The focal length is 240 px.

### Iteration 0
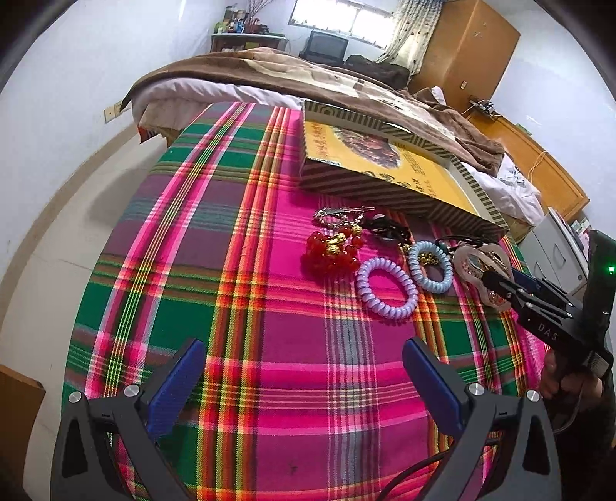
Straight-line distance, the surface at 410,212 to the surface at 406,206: 1.2 cm.
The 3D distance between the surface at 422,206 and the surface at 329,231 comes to 12.1 cm.
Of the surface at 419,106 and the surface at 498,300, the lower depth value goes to the surface at 498,300.
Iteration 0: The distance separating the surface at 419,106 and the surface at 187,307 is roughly 202.6 cm.

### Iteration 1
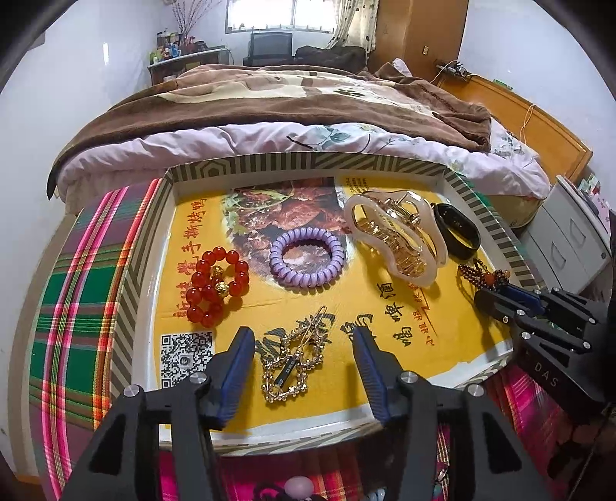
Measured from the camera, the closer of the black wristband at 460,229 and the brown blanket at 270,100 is the black wristband.
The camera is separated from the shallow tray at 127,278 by 11.9 cm.
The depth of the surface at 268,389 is 12.0 cm.

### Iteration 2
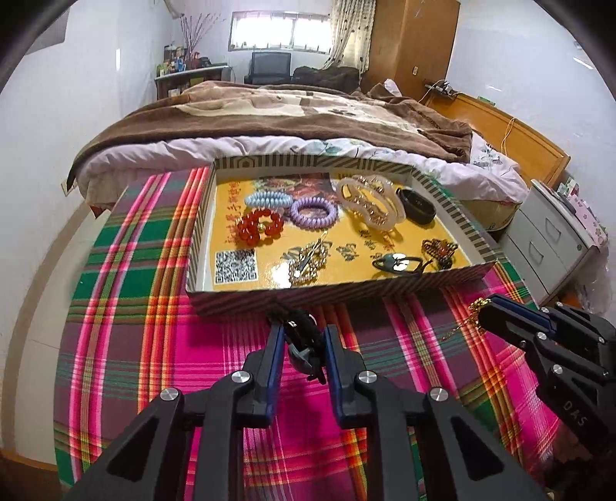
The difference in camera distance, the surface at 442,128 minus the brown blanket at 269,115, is 30.4 cm.
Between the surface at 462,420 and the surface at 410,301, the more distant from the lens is the surface at 410,301.
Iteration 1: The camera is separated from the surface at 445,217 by 21.9 cm.
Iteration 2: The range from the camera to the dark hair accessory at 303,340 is 12.6 cm.
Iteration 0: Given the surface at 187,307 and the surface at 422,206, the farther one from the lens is the surface at 422,206.
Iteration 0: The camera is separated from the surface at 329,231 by 20.0 cm.
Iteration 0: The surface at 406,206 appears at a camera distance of 23.8 cm.
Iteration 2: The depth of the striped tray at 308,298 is 17.8 cm.
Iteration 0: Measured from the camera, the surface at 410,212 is 24.5 cm away.
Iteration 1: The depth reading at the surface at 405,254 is 16.5 cm.
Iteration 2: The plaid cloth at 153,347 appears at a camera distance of 15.0 cm.
